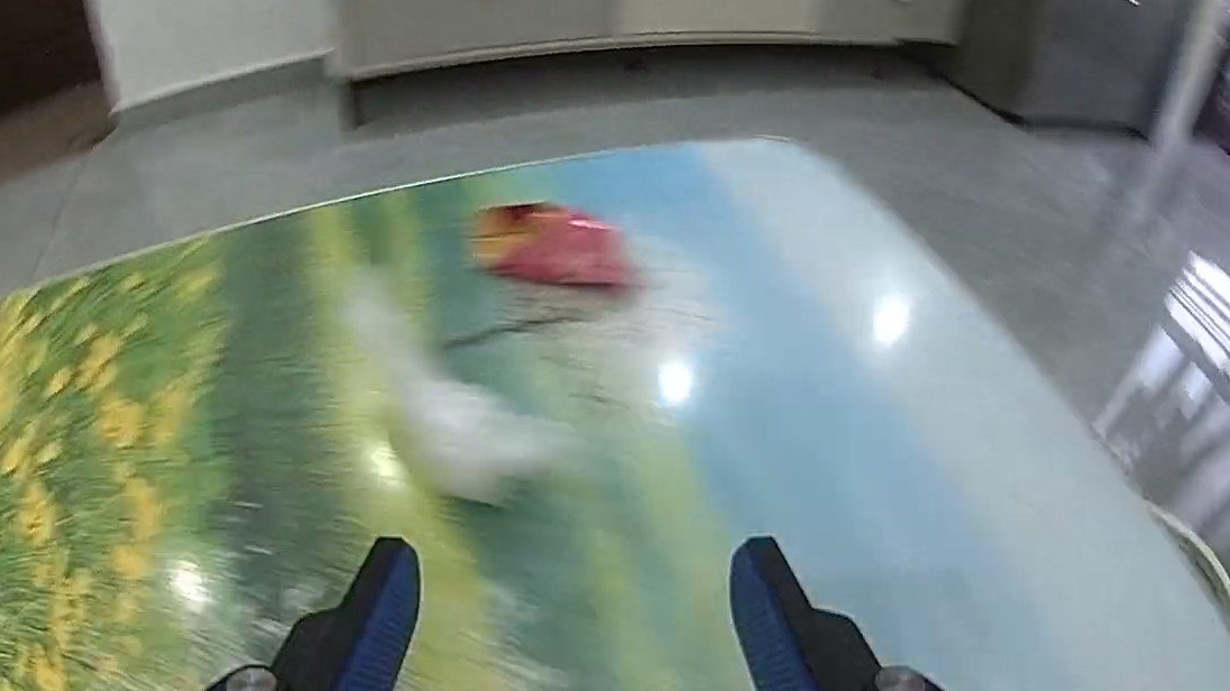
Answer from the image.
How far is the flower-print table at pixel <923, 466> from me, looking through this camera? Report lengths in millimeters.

Approximately 244 mm.

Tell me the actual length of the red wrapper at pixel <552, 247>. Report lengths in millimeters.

I'd say 66 mm.

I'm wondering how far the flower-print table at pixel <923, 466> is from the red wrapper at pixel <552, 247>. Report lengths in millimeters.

~176 mm

